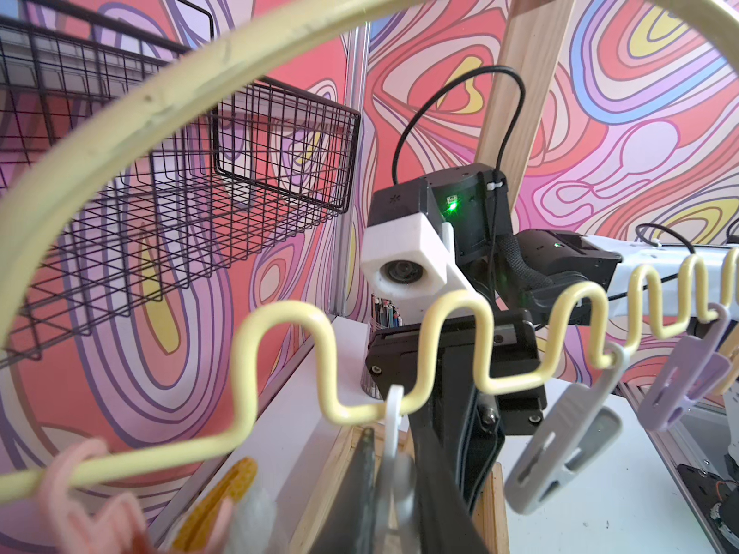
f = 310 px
Is the spot at <520, 156> at a shallower depth than the spot at <395, 241>?
No
Where along the depth axis is the spot at <659, 514>, counting from the camera in millimeters? No need to be exact.
438 millimetres
How far off is the spot at <348, 445> from whoever took this picture in millimeters? No need to be exact.
461 millimetres
Estimate how far the spot at <321, 352> lies from the spot at <548, 209> in the physical scene. Report lengths in millimeters. No need to be exact.
678 millimetres
depth of the spot at <548, 209> relative to the spot at <321, 352>, how much more
Report lengths in millimeters. No need to be exact.
537 millimetres
Let me know the depth of the spot at <248, 288>. Report lengths in millimeters. No need to be exact.
501 millimetres
Work out how far the spot at <395, 241> is from the spot at <659, 514>. Report lengths in millimeters. No need to be exact.
633 millimetres
